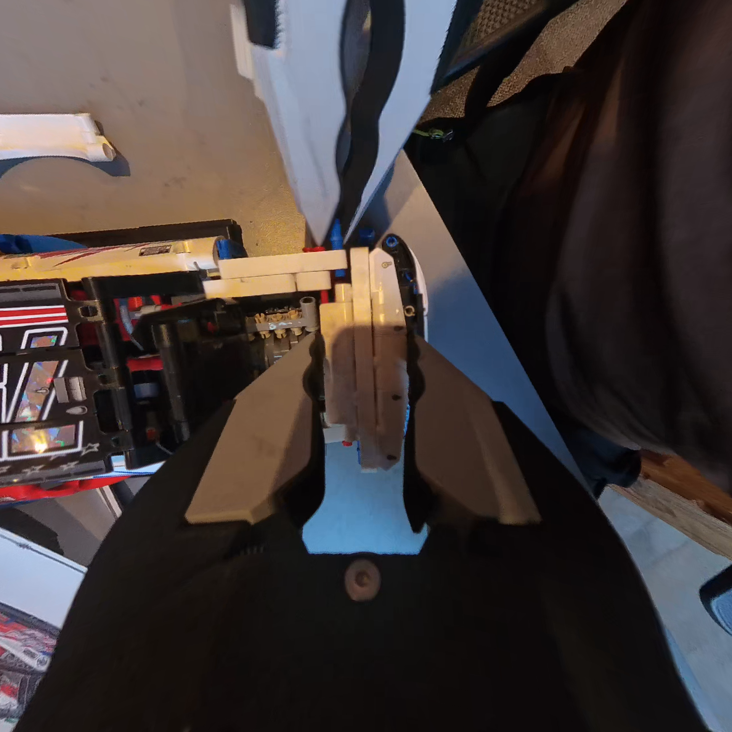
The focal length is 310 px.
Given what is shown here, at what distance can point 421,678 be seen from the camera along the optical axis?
0.040m

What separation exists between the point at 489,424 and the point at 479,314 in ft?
0.419

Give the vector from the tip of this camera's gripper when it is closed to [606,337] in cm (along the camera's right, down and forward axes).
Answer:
(15.1, -0.3, 4.1)

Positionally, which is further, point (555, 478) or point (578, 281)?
point (578, 281)

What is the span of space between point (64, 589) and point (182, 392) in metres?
0.184

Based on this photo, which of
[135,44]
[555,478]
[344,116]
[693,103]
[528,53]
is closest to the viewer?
[555,478]

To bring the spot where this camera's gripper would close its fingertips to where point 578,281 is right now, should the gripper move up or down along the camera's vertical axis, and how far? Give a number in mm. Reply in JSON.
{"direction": "up", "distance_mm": 37}

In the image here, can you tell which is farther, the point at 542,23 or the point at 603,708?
the point at 542,23

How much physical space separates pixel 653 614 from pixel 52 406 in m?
0.177

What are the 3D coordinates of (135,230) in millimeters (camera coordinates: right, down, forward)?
(-121, -71, 161)

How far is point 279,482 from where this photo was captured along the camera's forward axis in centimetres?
6.9

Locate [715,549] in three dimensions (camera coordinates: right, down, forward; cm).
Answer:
(79.8, 42.0, 70.1)

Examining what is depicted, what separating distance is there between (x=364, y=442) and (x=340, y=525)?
0.339ft

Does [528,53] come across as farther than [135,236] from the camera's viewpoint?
Yes

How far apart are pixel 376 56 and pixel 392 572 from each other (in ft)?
0.491

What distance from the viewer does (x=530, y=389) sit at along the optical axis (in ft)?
0.684

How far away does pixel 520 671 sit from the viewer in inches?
1.61

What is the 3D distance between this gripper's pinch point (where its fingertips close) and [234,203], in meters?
0.107

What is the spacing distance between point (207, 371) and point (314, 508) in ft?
0.224

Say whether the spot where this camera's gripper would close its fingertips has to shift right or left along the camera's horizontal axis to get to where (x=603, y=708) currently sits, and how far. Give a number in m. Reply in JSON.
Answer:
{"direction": "right", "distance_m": 0.030}

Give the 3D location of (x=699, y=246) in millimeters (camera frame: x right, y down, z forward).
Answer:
(150, -54, 138)

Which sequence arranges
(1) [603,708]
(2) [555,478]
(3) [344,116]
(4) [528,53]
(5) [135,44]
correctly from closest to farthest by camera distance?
(1) [603,708] < (2) [555,478] < (3) [344,116] < (5) [135,44] < (4) [528,53]

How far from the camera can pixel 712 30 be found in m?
0.126

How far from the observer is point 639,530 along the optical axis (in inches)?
42.89

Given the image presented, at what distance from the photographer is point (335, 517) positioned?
210mm

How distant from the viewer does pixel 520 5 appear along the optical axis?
17.0 cm

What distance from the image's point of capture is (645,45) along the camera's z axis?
0.156m
